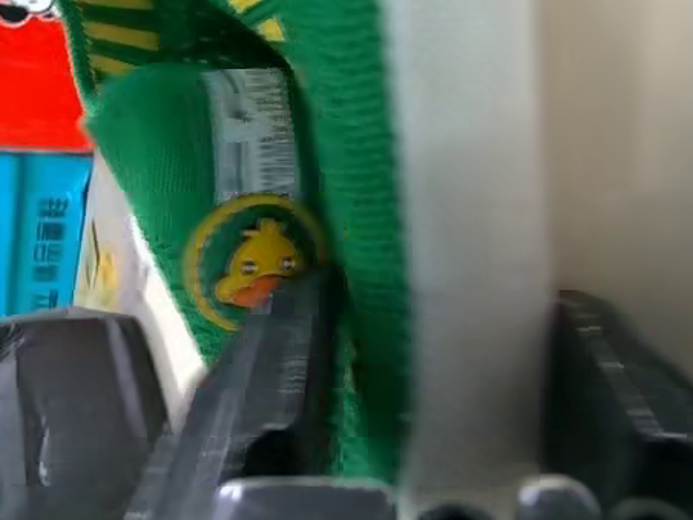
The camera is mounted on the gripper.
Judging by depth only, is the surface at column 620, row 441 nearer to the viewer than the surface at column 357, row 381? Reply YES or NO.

YES

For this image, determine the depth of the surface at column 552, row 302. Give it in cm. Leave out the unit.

8.2

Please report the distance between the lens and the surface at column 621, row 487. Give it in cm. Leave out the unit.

6.6

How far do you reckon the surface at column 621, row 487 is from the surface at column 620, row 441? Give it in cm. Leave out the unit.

0.5

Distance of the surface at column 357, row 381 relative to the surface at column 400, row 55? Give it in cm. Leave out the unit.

4.7

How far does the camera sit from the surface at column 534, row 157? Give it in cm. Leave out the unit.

7.7

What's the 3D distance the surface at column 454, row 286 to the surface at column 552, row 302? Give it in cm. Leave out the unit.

1.4

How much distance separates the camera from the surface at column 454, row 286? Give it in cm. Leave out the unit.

8.0

